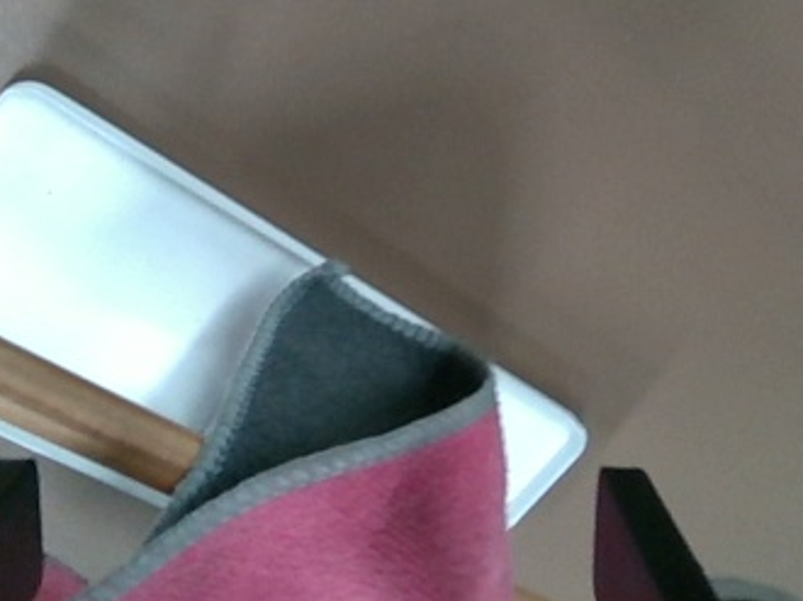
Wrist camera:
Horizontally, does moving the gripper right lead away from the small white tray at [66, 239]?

yes

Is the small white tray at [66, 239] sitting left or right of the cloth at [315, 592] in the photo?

left

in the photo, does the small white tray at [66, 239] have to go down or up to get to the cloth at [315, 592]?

down

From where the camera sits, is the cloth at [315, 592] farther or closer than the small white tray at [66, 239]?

closer

